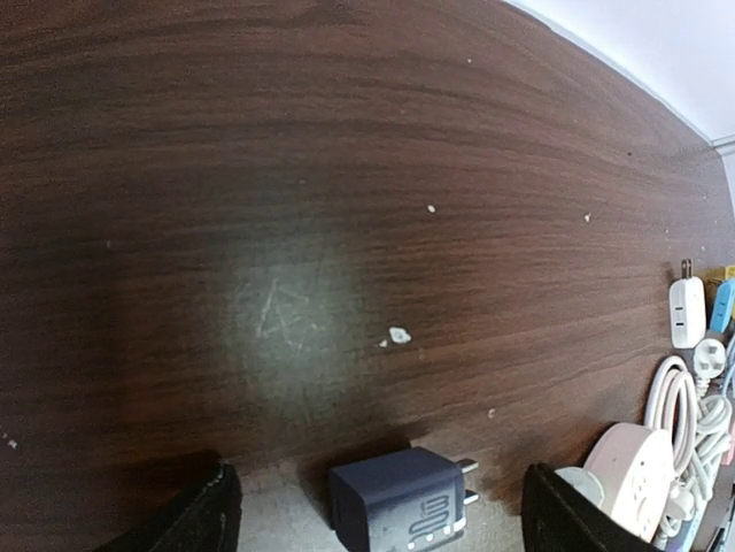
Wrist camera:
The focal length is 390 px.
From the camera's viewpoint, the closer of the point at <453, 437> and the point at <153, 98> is the point at <153, 98>.
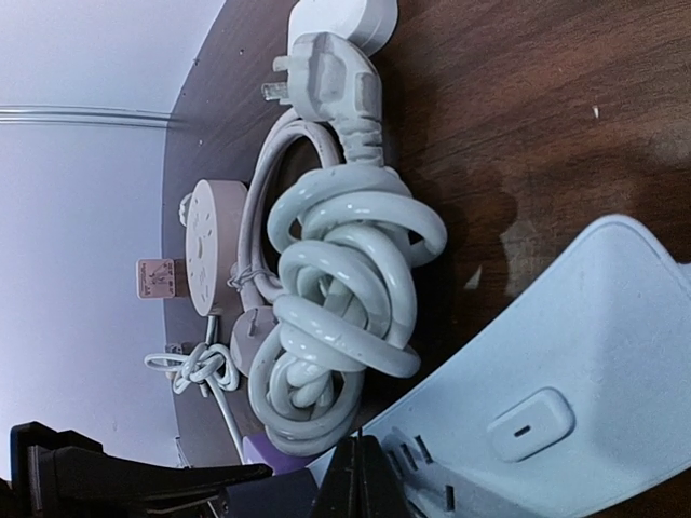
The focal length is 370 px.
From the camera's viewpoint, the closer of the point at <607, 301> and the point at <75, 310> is the point at <607, 301>.
